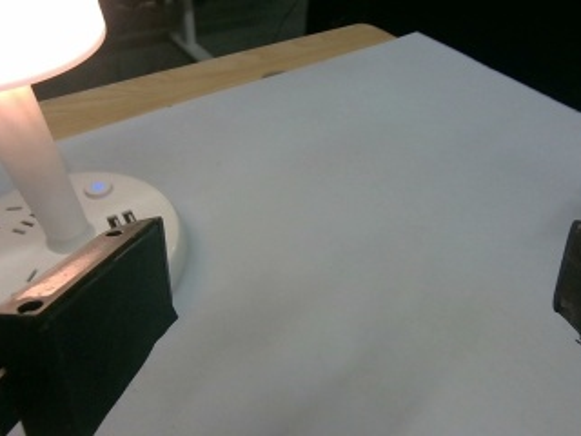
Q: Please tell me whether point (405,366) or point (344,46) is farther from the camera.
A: Point (344,46).
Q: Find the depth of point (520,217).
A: Around 31.6 cm.
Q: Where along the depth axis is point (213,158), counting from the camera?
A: Around 33.3 cm.
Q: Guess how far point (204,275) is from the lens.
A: Around 25.6 cm.
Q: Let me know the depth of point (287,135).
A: Around 36.3 cm.
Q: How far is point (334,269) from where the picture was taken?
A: Around 26.6 cm.
